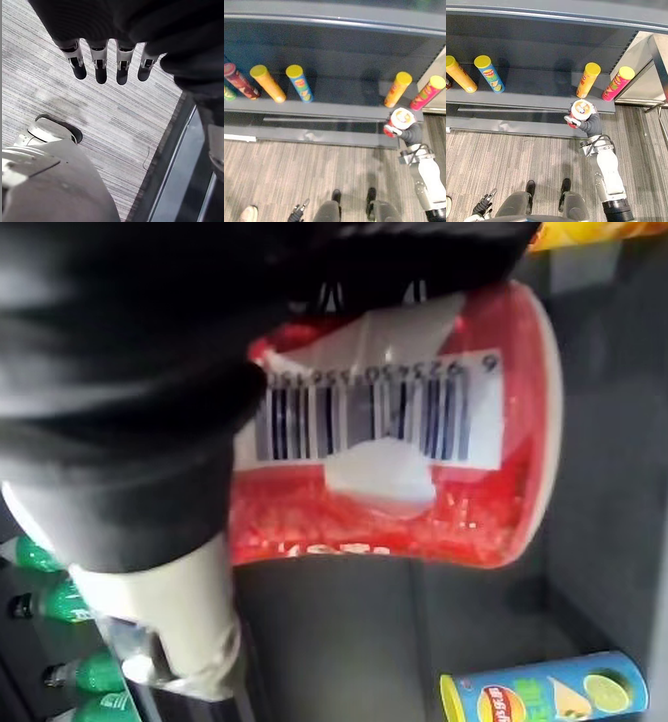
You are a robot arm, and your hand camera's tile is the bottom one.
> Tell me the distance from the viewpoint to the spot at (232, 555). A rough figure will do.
0.09 meters
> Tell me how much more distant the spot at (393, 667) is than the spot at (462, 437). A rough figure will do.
0.51 meters
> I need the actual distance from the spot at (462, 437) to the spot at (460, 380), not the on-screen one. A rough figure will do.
0.01 meters
